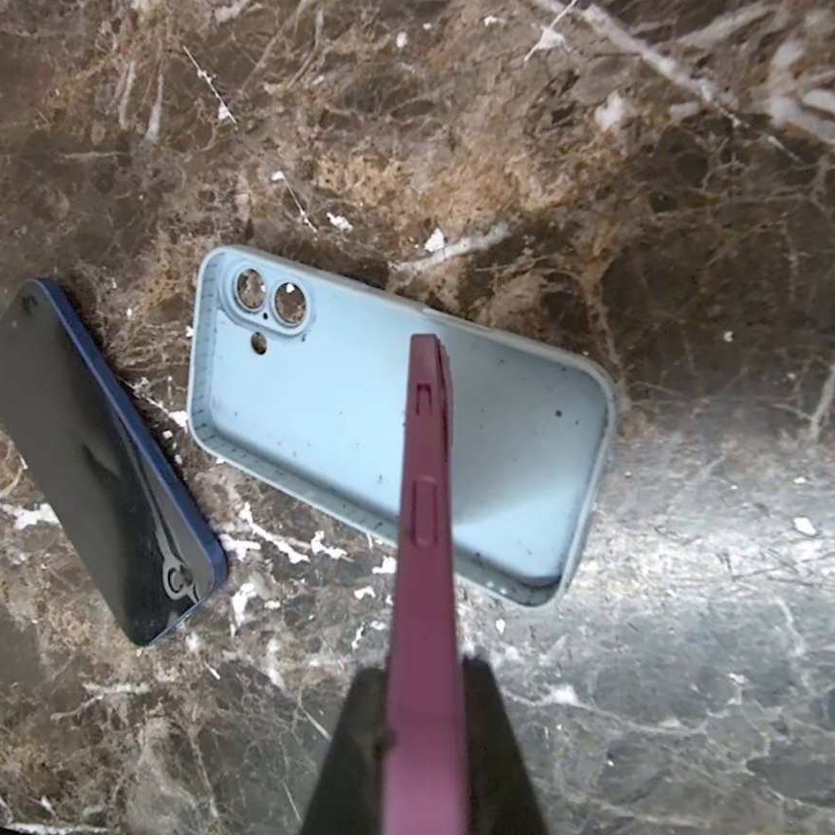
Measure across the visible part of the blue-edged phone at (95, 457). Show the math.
Physical size ≈ 14.8 cm
Endpoints: (7, 310), (188, 614)
Size in pixels = √((188 - 7)² + (614 - 310)²) = 354 px
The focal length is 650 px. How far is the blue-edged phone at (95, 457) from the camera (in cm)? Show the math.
Distance = focal length · physical size / size in pixels = 650 · 14.8 / 354 = 27.2 cm
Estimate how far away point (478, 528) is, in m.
0.206
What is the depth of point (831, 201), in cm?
15.4
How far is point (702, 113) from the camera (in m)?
0.164
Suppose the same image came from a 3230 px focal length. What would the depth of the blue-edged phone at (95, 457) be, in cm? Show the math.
Distance = focal length · physical size / size in pixels = 3230 · 14.8 / 354 = 135.0 cm
